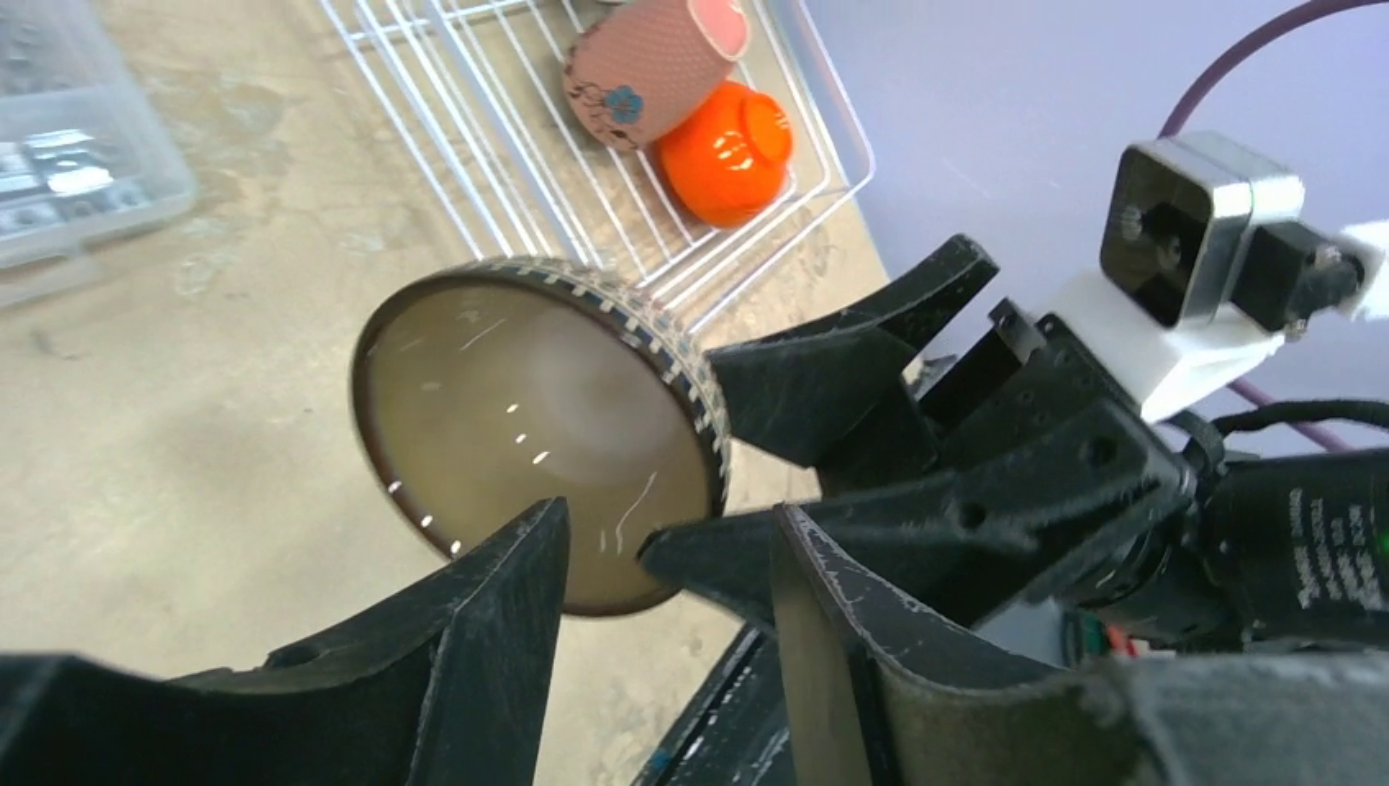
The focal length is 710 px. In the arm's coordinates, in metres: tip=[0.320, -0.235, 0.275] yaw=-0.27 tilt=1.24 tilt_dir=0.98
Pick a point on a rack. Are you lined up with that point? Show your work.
Rack: at (547, 195)
Going straight down, the gripper lands at: (307, 553)
Gap right in the picture: about 0.107 m
Gap up in the picture: about 0.234 m
Picture right, in the arm's axes = (cos(yaw), sin(yaw)) = (cos(-0.27), sin(-0.27)) = (0.964, -0.267)
Picture up, in the arm's axes = (-sin(yaw), cos(yaw)) = (0.267, 0.964)
Move = gap right * picture right + gap up * picture up = 0.107 * (0.964, -0.267) + 0.234 * (0.267, 0.964) = (0.166, 0.197) m
Goal = tip + move = (0.320, -0.235) + (0.166, 0.197) = (0.486, -0.038) m
Distance to move = sqrt(0.166^2 + 0.197^2) = 0.258 m
Lined up (within 0.02 m)? 0.258 >= 0.02, so no
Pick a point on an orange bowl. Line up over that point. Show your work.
Orange bowl: at (726, 151)
Going straight down, the gripper lands at: (307, 553)
Gap right in the picture: about 0.206 m
Gap up in the picture: about 0.281 m
Picture right, in the arm's axes = (cos(yaw), sin(yaw)) = (cos(-0.27), sin(-0.27)) = (0.964, -0.267)
Picture up, in the arm's axes = (-sin(yaw), cos(yaw)) = (0.267, 0.964)
Move = gap right * picture right + gap up * picture up = 0.206 * (0.964, -0.267) + 0.281 * (0.267, 0.964) = (0.274, 0.216) m
Goal = tip + move = (0.320, -0.235) + (0.274, 0.216) = (0.594, -0.019) m
Distance to move = sqrt(0.274^2 + 0.216^2) = 0.349 m
Already lined up (within 0.02 m)? 0.349 >= 0.02, so no
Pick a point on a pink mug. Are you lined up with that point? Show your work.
Pink mug: at (649, 61)
Going straight down, the gripper lands at: (307, 553)
Gap right in the picture: about 0.115 m
Gap up in the picture: about 0.285 m
Picture right, in the arm's axes = (cos(yaw), sin(yaw)) = (cos(-0.27), sin(-0.27)) = (0.964, -0.267)
Picture up, in the arm's axes = (-sin(yaw), cos(yaw)) = (0.267, 0.964)
Move = gap right * picture right + gap up * picture up = 0.115 * (0.964, -0.267) + 0.285 * (0.267, 0.964) = (0.187, 0.244) m
Goal = tip + move = (0.320, -0.235) + (0.187, 0.244) = (0.507, 0.009) m
Distance to move = sqrt(0.187^2 + 0.244^2) = 0.307 m
Lined up (within 0.02 m)? 0.307 >= 0.02, so no
